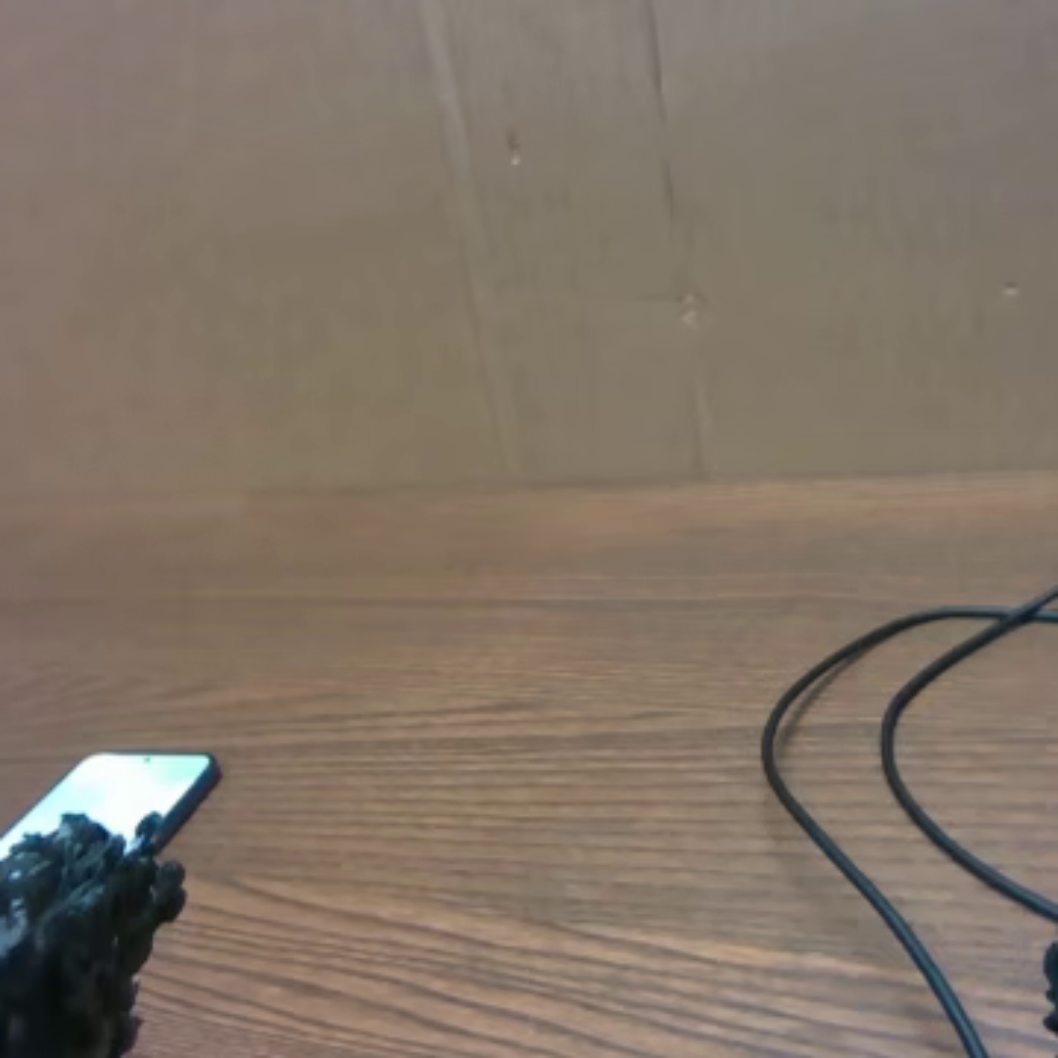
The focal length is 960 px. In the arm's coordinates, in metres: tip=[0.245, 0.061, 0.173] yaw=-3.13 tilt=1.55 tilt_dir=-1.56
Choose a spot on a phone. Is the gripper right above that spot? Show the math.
Phone: pixel (116, 789)
Spot straight below the gripper: below the image
Error right in the image ~ -0.254 m
Error up in the image ~ 0.255 m
Image right, in the arm's axes = (cos(yaw), sin(yaw)) = (cos(-3.13), sin(-3.13)) = (-1.000, -0.012)
Image up, in the arm's axes = (-sin(yaw), cos(yaw)) = (0.012, -1.000)
Move = error right * image right + error up * image up = -0.254 * (-1.000, -0.012) + 0.255 * (0.012, -1.000) = (0.257, -0.252) m
Target = tip + move = (0.245, 0.061) + (0.257, -0.252) = (0.502, -0.191) m
Distance to move = sqrt(0.257**2 + (-0.252)**2) = 0.360 m
Lined up (within 0.02 m)? 0.360 >= 0.02, so no
